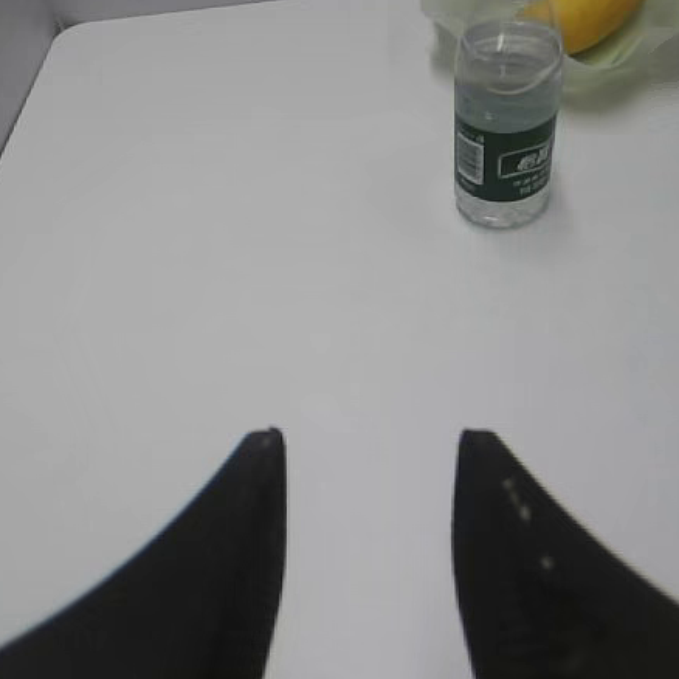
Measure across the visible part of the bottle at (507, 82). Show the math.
Actual size ≈ 5.5 cm
Endpoints: (454, 82), (560, 82)
Apparent size = 560 - 454 = 106 px
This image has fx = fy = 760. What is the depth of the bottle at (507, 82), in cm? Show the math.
Depth = focal length · actual size / apparent size = 760 · 5.5 / 106 = 39.4 cm
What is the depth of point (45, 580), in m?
0.358
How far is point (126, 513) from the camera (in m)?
0.375
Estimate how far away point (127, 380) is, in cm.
42.9
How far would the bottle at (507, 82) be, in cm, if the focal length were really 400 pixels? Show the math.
Depth = focal length · actual size / apparent size = 400 · 5.5 / 106 = 20.8 cm
